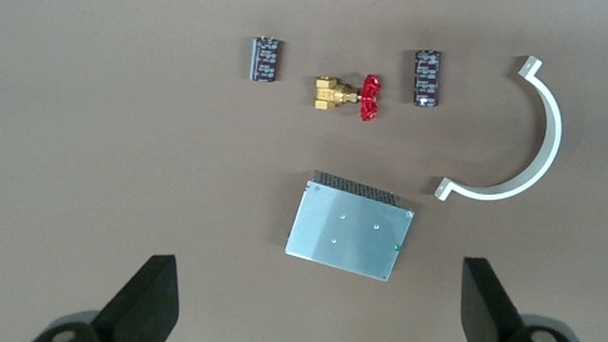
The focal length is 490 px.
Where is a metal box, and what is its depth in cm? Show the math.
Position in the image: (348, 227)
Opposite edges: (297, 209), (402, 244)
Span in the image = sqrt((402 - 297)^2 + (244 - 209)^2) = 111 px
Real span: about 13.2 cm
Distance = focal length * real span / span in the image = 490 * 13.2 / 111 = 58.3 cm
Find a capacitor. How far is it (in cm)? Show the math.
Position in the image: (267, 59)
Opposite edges: (262, 81), (268, 37)
Span in the image = sqrt((268 - 262)^2 + (81 - 37)^2) = 44 px
Real span: about 4.8 cm
Distance = focal length * real span / span in the image = 490 * 4.8 / 44 = 53.5 cm
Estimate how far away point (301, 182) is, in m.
0.596
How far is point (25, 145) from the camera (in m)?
0.578
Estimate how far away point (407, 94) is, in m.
0.572
